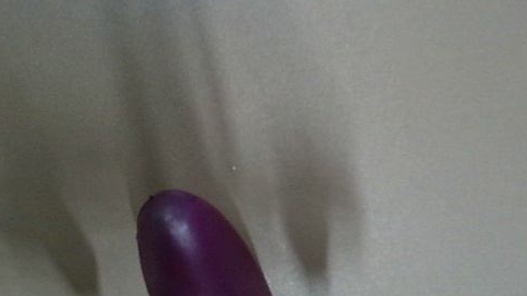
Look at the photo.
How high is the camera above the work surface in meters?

The camera is at 0.151 m.

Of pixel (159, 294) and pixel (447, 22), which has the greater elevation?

It's pixel (159, 294).

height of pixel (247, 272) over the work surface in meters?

Its height is 0.024 m.

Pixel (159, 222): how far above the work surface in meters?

It's 0.026 m up.

